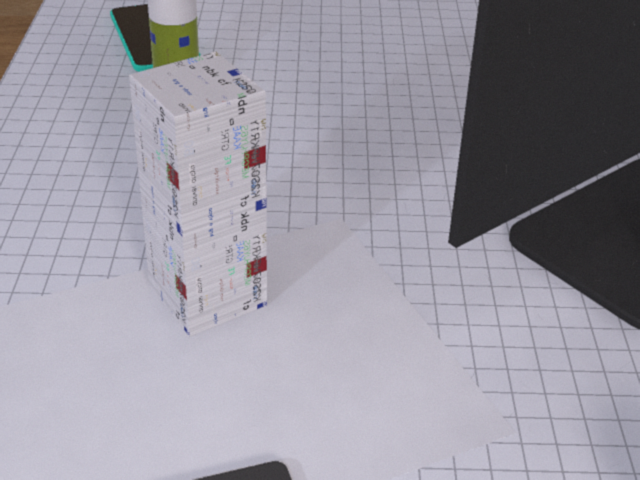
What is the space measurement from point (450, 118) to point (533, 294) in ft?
0.940

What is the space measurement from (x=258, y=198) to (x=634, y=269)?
333mm

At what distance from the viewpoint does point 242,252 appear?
783mm

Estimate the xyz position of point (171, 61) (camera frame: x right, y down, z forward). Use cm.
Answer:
(-15.3, -18.4, 106.1)

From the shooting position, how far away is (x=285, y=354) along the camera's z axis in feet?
2.582

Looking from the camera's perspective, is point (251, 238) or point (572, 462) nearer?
point (572, 462)

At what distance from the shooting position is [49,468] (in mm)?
693

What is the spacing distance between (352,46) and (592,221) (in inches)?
16.09

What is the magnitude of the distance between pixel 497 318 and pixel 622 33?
0.247 meters

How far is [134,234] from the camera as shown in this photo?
2.965 feet

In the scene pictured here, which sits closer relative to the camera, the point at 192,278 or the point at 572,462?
the point at 572,462

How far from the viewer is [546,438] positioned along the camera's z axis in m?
0.727

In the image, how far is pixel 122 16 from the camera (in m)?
1.233

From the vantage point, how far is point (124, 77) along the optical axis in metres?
1.130

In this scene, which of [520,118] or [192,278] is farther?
[192,278]

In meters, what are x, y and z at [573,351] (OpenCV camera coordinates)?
(0.197, 0.087, 0.799)

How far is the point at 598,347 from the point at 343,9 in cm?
63.6

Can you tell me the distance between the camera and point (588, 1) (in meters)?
0.662

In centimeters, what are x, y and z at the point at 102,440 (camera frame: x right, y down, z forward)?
(-15.1, 13.9, 71.4)

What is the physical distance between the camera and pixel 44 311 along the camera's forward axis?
2.687 ft

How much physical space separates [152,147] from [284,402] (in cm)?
20.7
